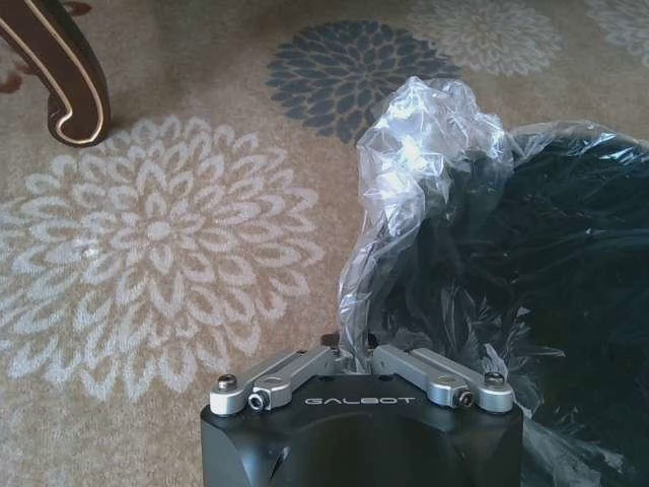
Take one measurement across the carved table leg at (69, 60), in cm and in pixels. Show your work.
Real span: about 7.5 cm
Edges: (39, 76), (91, 49)
Span in pixels = sqrt((91 - 39)^2 + (76 - 49)^2) = 59 px
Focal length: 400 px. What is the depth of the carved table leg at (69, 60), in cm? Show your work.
Distance from the camera = focal length * real span / span in pixels = 400 * 7.5 / 59 = 50.8 cm
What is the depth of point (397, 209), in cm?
17.4
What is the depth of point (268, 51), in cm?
77.3
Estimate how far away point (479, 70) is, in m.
0.794
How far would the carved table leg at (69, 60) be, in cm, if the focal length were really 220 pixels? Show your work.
Distance from the camera = focal length * real span / span in pixels = 220 * 7.5 / 59 = 28.0 cm
